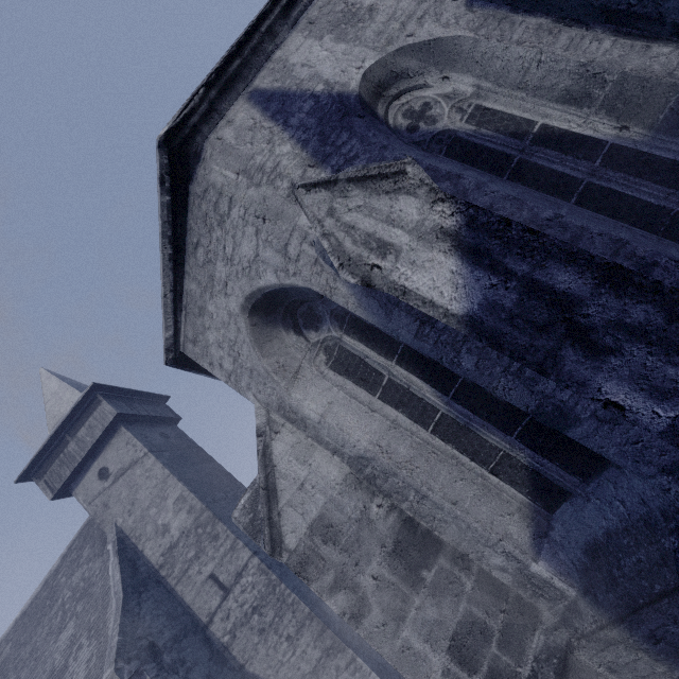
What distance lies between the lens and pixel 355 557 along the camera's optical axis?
3.34 meters

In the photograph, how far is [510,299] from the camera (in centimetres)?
142

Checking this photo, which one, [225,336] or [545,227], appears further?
[225,336]

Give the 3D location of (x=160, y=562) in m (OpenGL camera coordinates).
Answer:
(-6.01, -7.50, -11.41)

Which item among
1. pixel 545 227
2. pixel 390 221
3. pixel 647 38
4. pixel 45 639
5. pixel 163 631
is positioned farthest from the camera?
pixel 45 639

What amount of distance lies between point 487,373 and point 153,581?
1325cm

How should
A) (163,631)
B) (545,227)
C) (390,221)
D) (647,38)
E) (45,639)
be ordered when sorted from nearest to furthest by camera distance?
1. (390,221)
2. (545,227)
3. (647,38)
4. (163,631)
5. (45,639)

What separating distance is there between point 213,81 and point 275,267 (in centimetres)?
199

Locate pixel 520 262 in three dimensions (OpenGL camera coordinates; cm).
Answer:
(74, 32, -139)

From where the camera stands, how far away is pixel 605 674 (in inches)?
111

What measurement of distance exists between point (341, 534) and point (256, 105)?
447 cm

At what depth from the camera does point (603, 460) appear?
280cm

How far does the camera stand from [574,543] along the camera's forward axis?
291 centimetres

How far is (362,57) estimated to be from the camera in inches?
131

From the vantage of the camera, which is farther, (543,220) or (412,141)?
(412,141)

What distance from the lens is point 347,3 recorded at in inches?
141

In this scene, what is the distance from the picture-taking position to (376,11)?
3.46 m

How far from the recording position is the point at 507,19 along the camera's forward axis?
306 centimetres

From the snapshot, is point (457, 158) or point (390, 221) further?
point (457, 158)

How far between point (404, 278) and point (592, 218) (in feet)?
6.61

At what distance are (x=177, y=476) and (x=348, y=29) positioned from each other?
13.3 metres

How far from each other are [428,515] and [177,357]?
12.5ft

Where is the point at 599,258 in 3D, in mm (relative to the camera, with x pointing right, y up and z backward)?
(981, 306, -1278)
